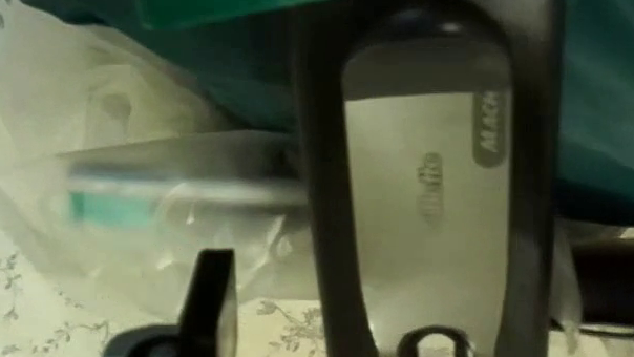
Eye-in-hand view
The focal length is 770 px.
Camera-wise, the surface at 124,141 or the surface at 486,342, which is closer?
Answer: The surface at 486,342.
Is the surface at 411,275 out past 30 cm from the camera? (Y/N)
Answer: N.
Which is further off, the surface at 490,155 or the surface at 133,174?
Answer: The surface at 133,174.
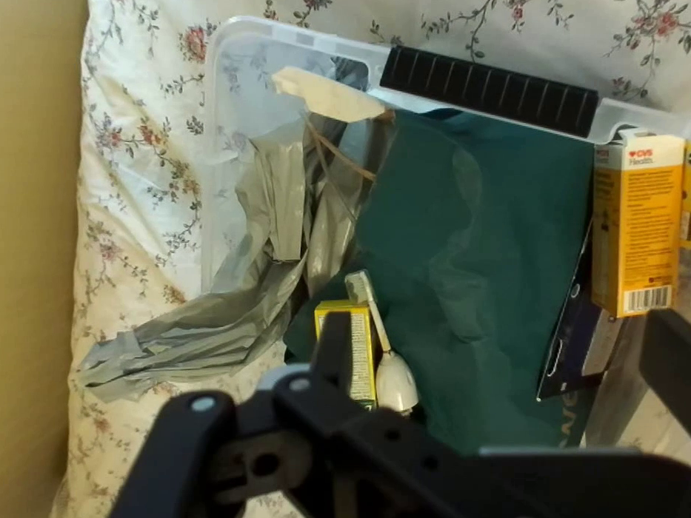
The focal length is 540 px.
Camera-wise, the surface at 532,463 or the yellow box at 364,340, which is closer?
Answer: The surface at 532,463.
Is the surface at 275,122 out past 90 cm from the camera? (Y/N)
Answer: N.
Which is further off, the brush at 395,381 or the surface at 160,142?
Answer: The surface at 160,142.
